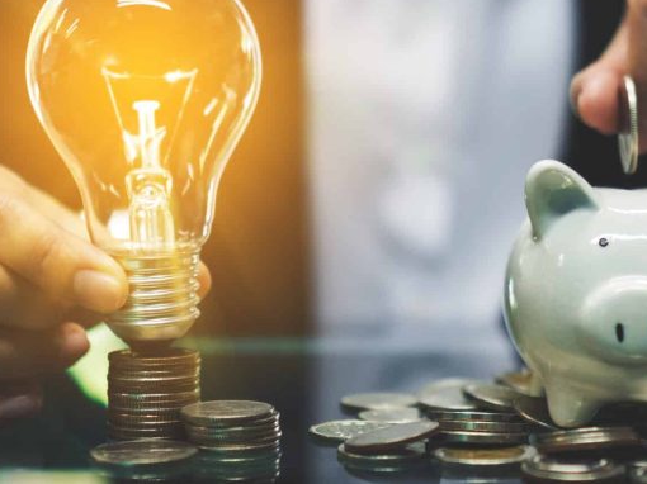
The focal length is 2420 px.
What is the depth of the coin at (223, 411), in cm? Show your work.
Edges: (180, 413), (278, 413)
True size ~ 2.5 cm
Apparent size = 278 - 180 = 98 px
Distance = focal length * true size / apparent size = 2420 * 2.5 / 98 = 61.7 cm
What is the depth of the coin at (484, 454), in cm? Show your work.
Edges: (433, 454), (535, 453)
True size ~ 2.6 cm
Apparent size = sqrt((535 - 433)**2 + (454 - 453)**2) = 102 px
Distance = focal length * true size / apparent size = 2420 * 2.6 / 102 = 61.7 cm
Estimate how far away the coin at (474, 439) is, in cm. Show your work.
Edges: (432, 437), (528, 440)
True size ~ 2.5 cm
Apparent size = sqrt((528 - 432)**2 + (440 - 437)**2) = 96 px
Distance = focal length * true size / apparent size = 2420 * 2.5 / 96 = 63.0 cm
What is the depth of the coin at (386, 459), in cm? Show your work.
Edges: (336, 459), (425, 459)
True size ~ 2.3 cm
Apparent size = 425 - 336 = 89 px
Distance = focal length * true size / apparent size = 2420 * 2.3 / 89 = 62.5 cm
